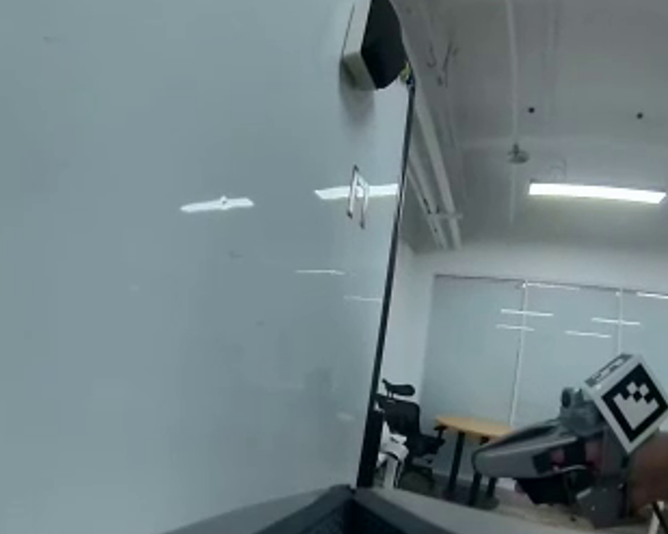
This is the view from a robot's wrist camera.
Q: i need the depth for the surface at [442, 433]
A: About 2.88 meters.
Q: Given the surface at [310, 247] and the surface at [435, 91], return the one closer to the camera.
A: the surface at [310, 247]
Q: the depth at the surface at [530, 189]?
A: Depth: 2.61 meters.
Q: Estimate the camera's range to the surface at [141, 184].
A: Around 0.14 meters.
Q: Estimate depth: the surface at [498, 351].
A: Maybe 3.26 meters.
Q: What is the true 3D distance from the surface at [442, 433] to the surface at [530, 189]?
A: Straight line: 2.45 meters.
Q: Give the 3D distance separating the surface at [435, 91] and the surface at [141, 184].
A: The distance is about 2.73 meters.
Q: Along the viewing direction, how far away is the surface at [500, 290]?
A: Looks like 3.43 meters.
